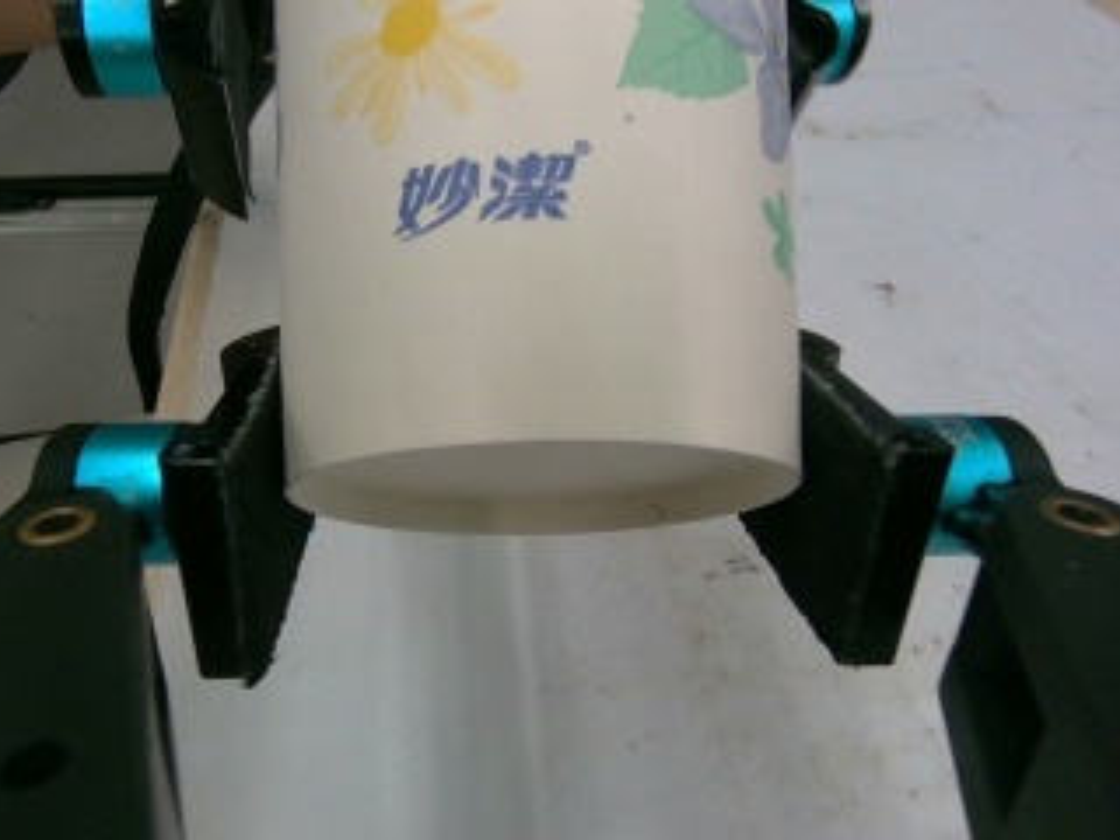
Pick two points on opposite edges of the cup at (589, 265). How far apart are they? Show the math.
Real span ≈ 5.5 cm
Endpoints: (280, 269), (791, 263)
Span in pixels = √((791 − 280)² + (269 − 263)²) = 511 px
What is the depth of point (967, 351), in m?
0.27
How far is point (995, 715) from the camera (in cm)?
6.9
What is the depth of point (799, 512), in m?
0.09
